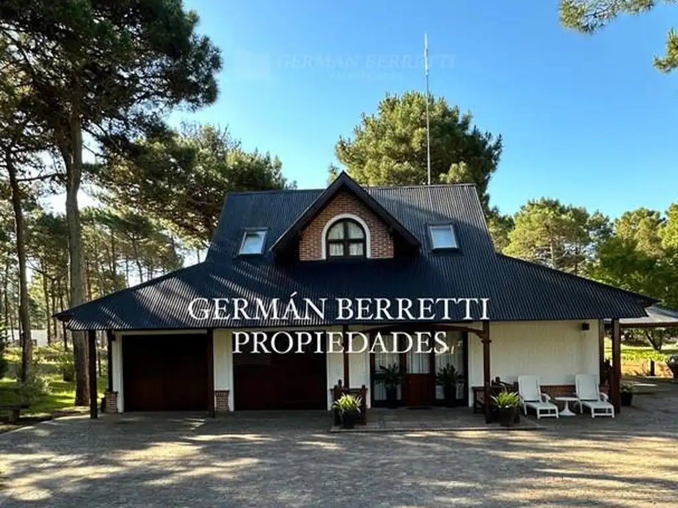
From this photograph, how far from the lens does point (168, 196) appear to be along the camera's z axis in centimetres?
1903

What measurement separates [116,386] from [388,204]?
926 centimetres

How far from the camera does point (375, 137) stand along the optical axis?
30109 mm

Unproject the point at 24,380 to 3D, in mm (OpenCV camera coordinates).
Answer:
(-10729, 4298, 19078)

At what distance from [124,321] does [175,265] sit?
32.5 meters

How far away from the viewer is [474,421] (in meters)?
12.1

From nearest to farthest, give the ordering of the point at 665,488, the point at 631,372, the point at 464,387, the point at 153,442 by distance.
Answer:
the point at 665,488
the point at 153,442
the point at 464,387
the point at 631,372

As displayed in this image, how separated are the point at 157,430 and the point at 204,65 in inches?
433

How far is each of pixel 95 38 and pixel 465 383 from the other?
39.5ft

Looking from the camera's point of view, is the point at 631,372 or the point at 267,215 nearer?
the point at 267,215

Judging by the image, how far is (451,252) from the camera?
15.0m

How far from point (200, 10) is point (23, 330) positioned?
500 inches

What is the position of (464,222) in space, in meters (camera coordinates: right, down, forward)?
(3.65, -0.91, 16.27)

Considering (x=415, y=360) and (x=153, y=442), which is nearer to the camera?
(x=153, y=442)

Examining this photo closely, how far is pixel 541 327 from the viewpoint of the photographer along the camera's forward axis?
14047 millimetres

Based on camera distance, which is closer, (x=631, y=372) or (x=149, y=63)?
(x=149, y=63)

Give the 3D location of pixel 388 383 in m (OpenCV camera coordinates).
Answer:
(1.24, 3.25, 14.05)

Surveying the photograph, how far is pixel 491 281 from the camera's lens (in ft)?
44.9

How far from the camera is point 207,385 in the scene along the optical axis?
47.0ft

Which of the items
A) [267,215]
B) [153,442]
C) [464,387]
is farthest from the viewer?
[267,215]

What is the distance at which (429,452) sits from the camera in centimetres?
956

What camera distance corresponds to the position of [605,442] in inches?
397

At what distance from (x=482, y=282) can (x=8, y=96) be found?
13219 mm
